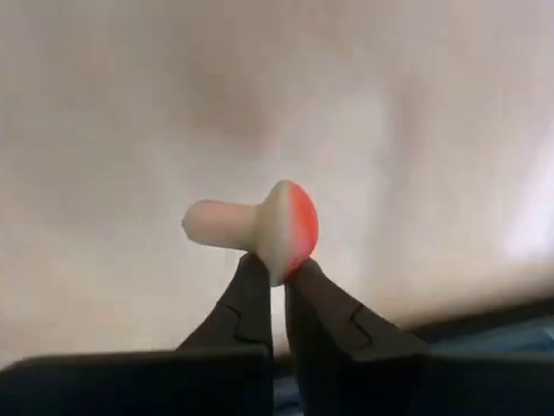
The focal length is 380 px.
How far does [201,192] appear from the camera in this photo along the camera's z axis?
0.451 ft

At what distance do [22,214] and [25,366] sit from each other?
120 millimetres

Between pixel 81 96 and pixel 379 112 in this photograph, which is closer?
pixel 81 96

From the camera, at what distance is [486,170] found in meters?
0.158

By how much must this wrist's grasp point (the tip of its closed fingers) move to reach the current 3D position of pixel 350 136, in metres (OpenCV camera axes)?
(0.024, -0.044, 0.023)

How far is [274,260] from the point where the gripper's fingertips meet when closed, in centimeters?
1.3

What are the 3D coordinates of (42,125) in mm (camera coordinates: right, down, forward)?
(-71, -25, 107)

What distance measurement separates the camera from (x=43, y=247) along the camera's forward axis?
0.143 m

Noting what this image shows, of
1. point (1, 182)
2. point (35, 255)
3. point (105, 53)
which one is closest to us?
point (105, 53)

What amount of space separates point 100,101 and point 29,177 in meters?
0.040

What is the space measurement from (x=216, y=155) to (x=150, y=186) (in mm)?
27

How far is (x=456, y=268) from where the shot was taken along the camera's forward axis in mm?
210

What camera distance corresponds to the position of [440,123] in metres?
0.135

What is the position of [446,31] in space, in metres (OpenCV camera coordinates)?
(0.048, -0.051, 0.111)

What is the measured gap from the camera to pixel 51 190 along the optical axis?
124 mm

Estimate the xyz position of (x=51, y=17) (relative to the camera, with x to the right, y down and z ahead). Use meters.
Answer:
(-0.056, -0.047, 0.088)

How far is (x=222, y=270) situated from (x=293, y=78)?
0.097m

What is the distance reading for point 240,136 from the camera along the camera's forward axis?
0.406 feet

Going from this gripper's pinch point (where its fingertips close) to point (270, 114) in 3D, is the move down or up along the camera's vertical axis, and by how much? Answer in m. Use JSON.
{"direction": "up", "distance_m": 0.049}

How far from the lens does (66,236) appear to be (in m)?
0.140

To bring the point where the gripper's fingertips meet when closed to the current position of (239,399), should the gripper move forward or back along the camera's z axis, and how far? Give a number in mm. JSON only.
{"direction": "back", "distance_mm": 74}

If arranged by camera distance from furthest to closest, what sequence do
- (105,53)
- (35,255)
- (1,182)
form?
1. (35,255)
2. (1,182)
3. (105,53)

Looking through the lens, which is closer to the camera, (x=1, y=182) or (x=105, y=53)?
(x=105, y=53)

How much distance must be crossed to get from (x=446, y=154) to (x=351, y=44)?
63 millimetres

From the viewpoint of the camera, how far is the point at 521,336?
0.243 m

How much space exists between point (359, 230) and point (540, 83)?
0.270ft

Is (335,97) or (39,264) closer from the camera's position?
(335,97)
